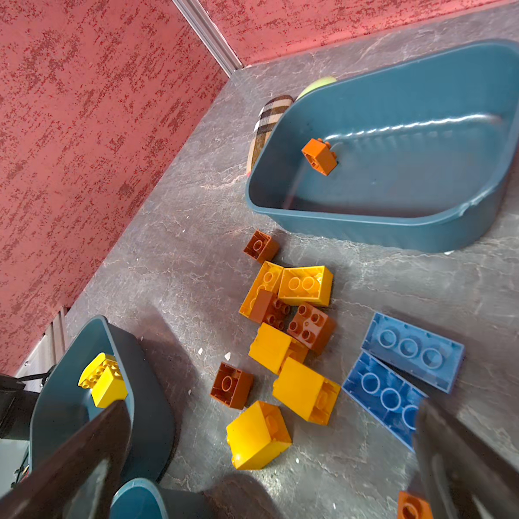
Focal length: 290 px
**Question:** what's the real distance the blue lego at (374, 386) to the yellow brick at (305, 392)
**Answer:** 5.1 cm

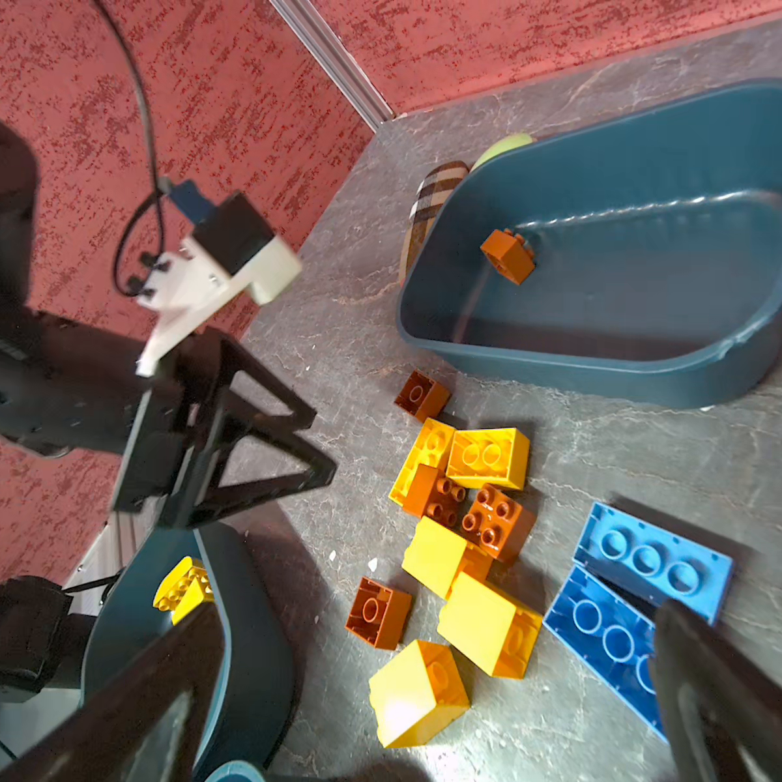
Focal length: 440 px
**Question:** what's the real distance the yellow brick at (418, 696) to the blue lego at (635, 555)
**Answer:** 12.9 cm

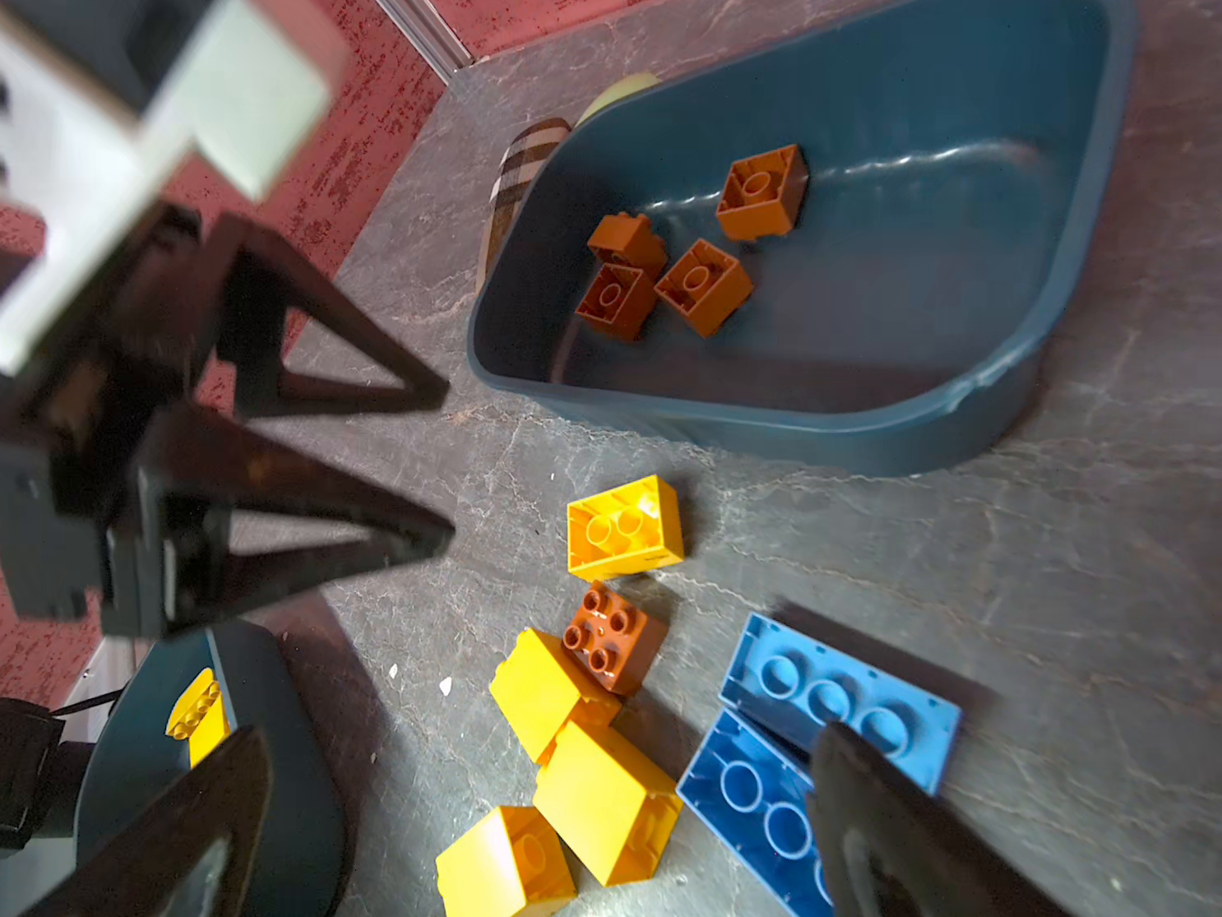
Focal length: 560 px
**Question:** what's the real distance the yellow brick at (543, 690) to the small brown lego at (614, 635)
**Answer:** 3.6 cm

